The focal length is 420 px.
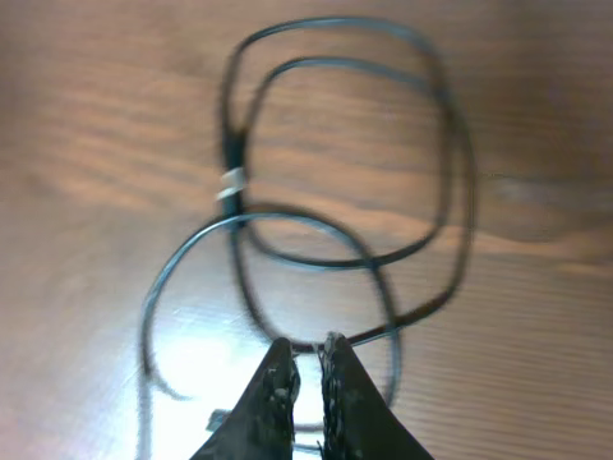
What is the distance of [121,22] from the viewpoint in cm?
27.1

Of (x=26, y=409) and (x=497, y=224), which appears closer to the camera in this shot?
(x=497, y=224)

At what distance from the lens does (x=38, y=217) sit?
0.27 meters

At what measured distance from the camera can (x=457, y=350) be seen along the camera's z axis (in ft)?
0.83

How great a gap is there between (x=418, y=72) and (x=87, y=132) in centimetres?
21.8

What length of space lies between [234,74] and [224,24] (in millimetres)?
34

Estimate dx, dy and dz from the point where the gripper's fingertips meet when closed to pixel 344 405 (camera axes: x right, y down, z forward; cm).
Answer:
(0.8, -0.6, -2.7)

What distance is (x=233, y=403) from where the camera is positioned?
0.864 feet

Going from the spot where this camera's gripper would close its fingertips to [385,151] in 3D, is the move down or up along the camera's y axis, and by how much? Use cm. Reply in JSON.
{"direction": "up", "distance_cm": 8.3}

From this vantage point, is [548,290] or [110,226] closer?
[548,290]

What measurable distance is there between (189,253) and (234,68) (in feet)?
0.40

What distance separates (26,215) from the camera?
0.901 ft

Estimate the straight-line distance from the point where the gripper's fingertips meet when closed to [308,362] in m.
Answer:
0.17

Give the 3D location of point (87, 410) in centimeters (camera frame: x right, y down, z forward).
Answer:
(-14.5, 12.0, 27.1)

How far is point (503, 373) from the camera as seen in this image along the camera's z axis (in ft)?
0.82

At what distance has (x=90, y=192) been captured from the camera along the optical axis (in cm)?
27.1

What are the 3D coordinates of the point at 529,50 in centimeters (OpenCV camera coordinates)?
(13.6, -11.0, 25.2)

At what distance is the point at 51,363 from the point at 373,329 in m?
0.21

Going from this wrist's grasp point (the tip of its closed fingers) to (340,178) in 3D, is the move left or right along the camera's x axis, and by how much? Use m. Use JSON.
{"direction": "right", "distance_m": 0.023}

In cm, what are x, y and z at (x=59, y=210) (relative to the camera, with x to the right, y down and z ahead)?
(-16.5, -1.3, 27.3)

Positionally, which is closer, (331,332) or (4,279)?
(331,332)

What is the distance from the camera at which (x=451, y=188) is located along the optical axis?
0.836 feet

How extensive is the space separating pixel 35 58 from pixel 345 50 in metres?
0.21

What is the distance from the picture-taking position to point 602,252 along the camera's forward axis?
248 mm
